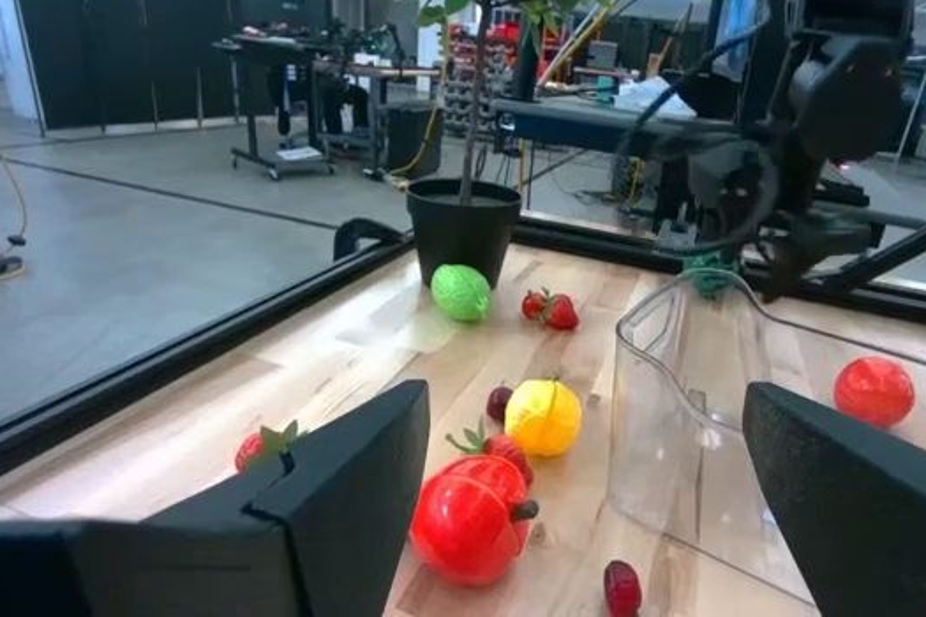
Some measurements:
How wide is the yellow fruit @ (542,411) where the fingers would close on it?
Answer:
approx. 4.9 centimetres
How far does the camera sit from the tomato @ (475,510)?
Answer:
approx. 25.7 centimetres
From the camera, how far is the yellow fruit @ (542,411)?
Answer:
approx. 36.1 centimetres
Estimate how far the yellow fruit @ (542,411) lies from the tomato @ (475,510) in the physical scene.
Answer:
approx. 11.2 centimetres
